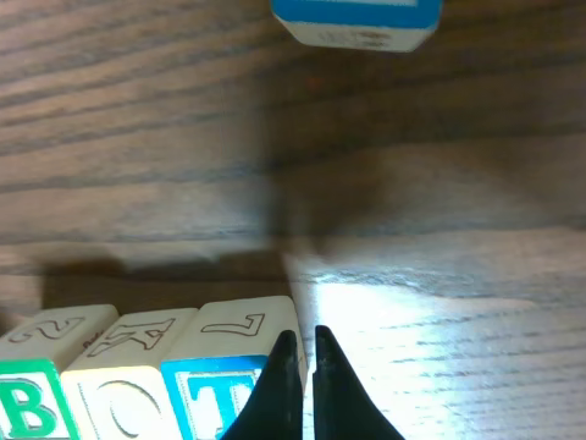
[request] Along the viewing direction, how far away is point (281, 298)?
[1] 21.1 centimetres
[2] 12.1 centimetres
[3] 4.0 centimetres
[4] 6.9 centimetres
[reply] 2
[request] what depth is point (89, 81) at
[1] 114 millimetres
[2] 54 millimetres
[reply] 1
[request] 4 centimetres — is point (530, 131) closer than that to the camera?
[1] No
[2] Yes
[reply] 1
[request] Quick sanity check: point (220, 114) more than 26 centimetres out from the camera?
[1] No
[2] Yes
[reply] 1
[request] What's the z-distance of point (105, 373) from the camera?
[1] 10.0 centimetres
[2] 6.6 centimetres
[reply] 1
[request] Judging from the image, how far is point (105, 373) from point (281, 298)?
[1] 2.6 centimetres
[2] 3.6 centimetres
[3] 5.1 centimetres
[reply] 3
